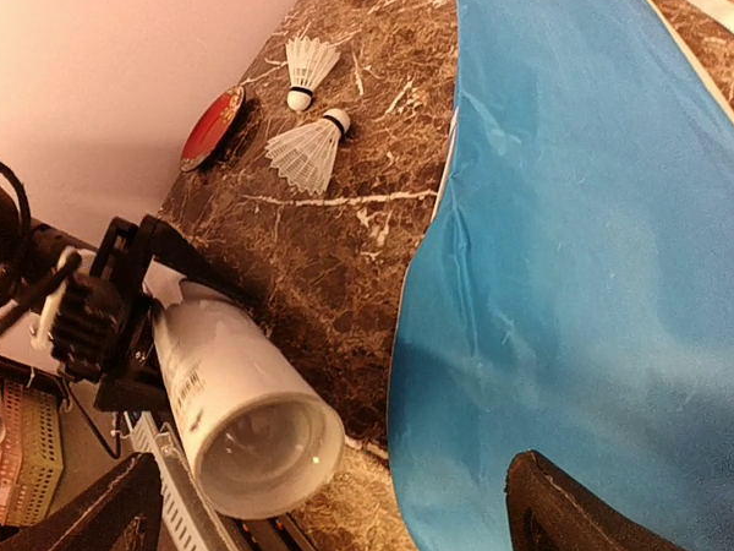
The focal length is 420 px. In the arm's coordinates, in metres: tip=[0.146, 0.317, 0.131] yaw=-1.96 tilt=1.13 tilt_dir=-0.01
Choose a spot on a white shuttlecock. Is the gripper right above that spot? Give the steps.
White shuttlecock: pixel (301, 152)
Going straight down, the gripper lands at: (488, 480)
Gap right in the picture ~ -0.098 m
Gap up in the picture ~ 0.249 m
Picture right, in the arm's axes = (cos(yaw), sin(yaw)) = (cos(-1.96), sin(-1.96)) = (-0.379, -0.925)
Picture up, in the arm's axes = (-sin(yaw), cos(yaw)) = (0.925, -0.379)
Move = gap right * picture right + gap up * picture up = -0.098 * (-0.379, -0.925) + 0.249 * (0.925, -0.379) = (0.267, -0.004) m
Target = tip + move = (0.146, 0.317) + (0.267, -0.004) = (0.413, 0.313) m
Length of the move = sqrt(0.267**2 + (-0.004)**2) = 0.267 m
Lined up (within 0.02 m)? 0.267 >= 0.02, so no
